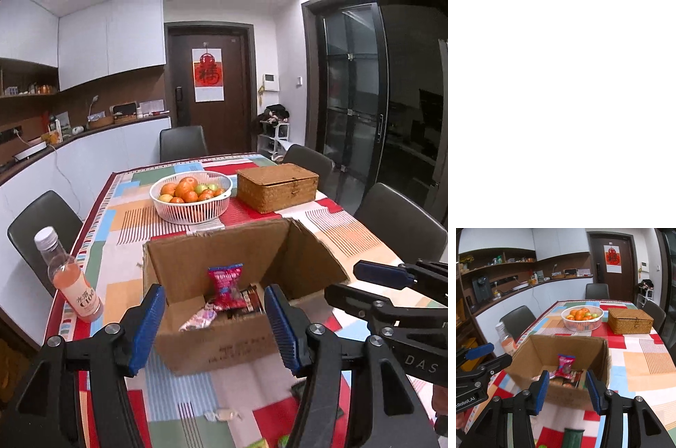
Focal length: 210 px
- straight-line distance the lidded wicker box at (278, 188) to the white fruit basket at (189, 215) (millimeters): 269
- nearer the camera, the patterned tablecloth at (348, 224) or the small wrapped candy at (222, 413): small wrapped candy
- the pink snack packet at (227, 288) distance to camera (millimeters): 325
- the lidded wicker box at (278, 188) depth (millimeters): 608
- pixel (39, 228) depth from viewpoint (millimeters): 594
- the open cardboard box at (217, 248) distance from lens (millimeters): 318
- range to the pink drink bottle at (74, 282) (millimeters): 278
- depth reading for the white fruit basket at (189, 215) (millimeters): 573
